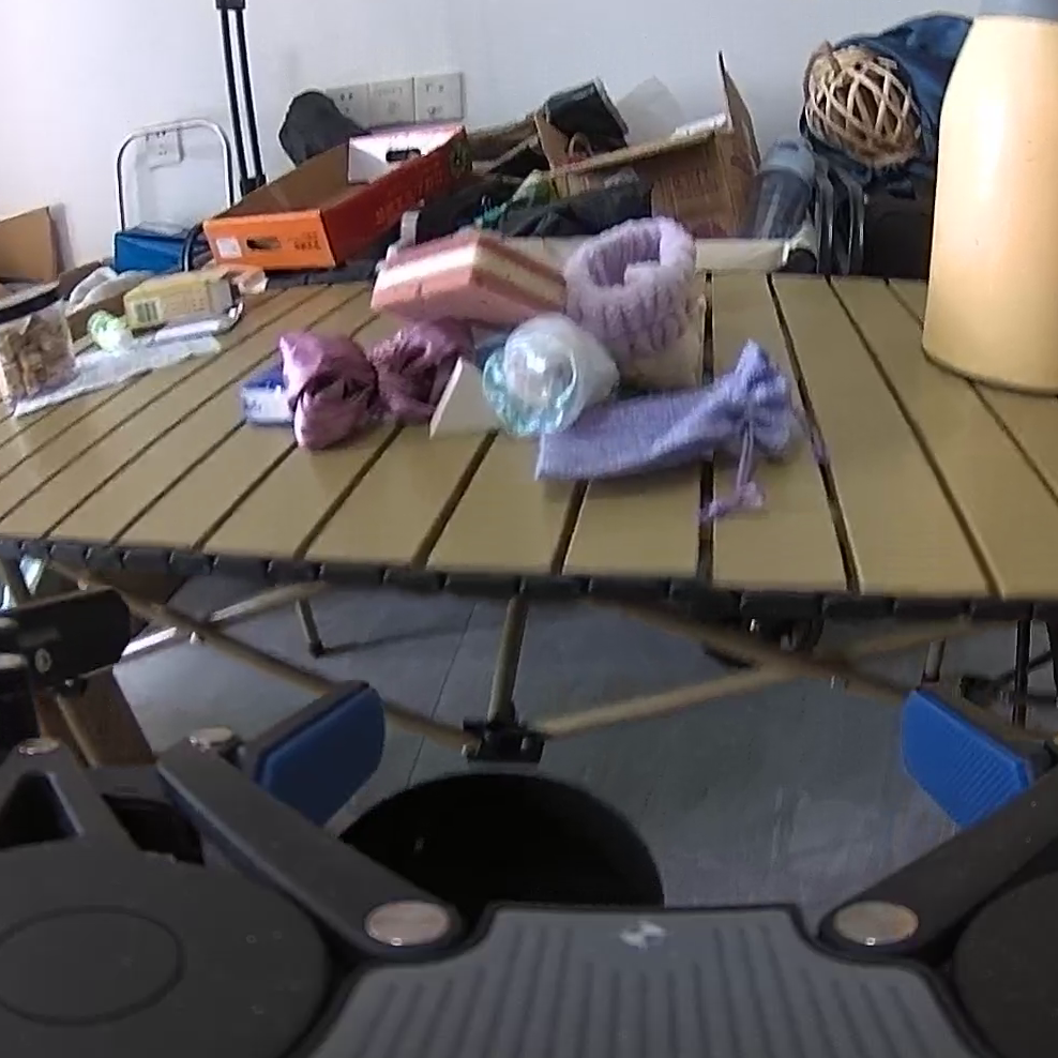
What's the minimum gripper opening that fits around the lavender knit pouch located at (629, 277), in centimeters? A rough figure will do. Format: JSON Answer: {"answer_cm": 8}
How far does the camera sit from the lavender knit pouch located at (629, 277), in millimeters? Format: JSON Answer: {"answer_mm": 441}
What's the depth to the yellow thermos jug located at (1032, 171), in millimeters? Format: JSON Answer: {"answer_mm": 429}
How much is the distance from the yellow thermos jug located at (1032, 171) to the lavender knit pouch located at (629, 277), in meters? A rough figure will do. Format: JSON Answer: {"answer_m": 0.27}
